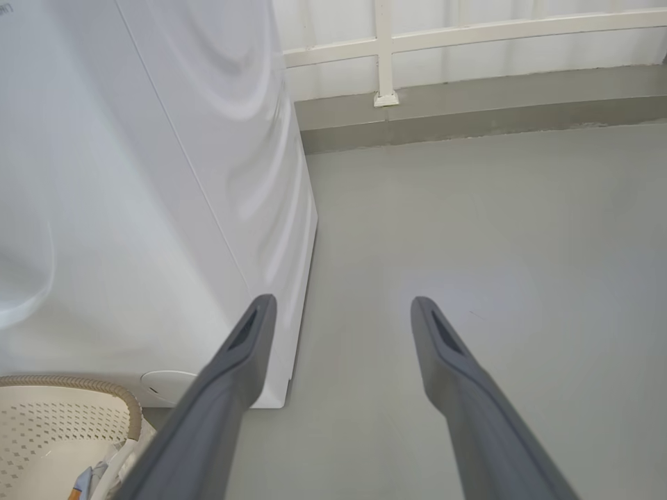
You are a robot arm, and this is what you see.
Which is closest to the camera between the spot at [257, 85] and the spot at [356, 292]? spot at [257, 85]
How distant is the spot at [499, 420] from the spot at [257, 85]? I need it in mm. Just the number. 420
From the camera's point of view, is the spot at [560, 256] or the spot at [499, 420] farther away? spot at [560, 256]
